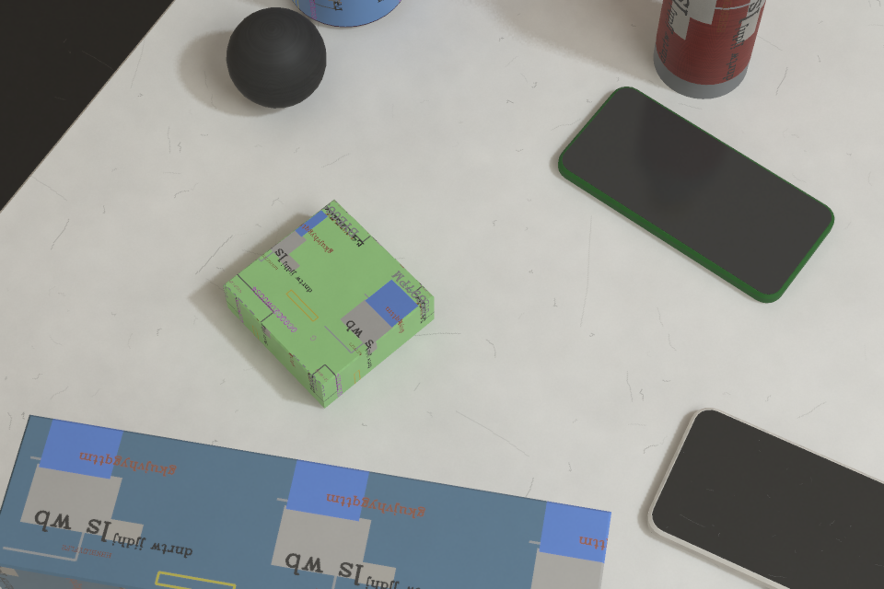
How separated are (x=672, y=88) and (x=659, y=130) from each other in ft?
0.115

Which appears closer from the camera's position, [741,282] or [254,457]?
[254,457]

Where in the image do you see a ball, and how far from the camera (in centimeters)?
[276,57], 98.2 centimeters

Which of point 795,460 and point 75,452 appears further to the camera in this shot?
point 795,460

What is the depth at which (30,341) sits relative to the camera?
961 mm

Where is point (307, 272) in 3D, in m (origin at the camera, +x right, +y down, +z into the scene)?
(-0.072, -0.012, 0.948)

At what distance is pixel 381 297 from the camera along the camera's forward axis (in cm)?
94.1

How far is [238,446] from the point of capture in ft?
3.062

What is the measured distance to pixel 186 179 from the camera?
1007mm

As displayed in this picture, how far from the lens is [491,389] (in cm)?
94.8

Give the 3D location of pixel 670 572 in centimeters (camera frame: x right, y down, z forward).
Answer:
(11.6, 14.1, 90.2)

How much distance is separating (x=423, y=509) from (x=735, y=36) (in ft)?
1.562

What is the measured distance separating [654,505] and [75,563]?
1.321 ft

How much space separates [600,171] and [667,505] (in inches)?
7.88

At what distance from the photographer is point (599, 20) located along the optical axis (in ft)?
3.466

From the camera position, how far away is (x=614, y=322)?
3.169ft

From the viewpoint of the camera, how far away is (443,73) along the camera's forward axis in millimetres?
1040

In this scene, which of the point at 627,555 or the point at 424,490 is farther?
the point at 627,555
